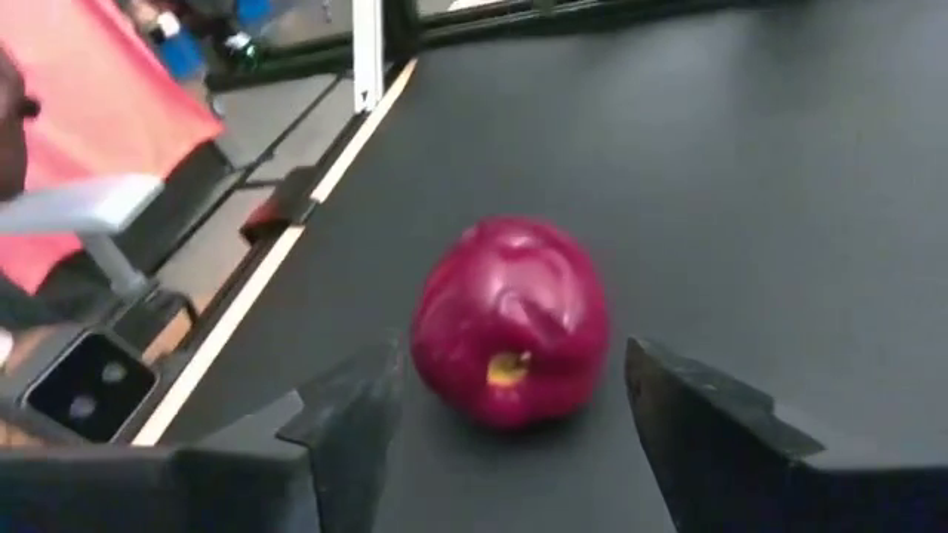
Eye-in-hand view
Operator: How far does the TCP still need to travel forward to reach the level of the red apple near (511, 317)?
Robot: 0.038 m
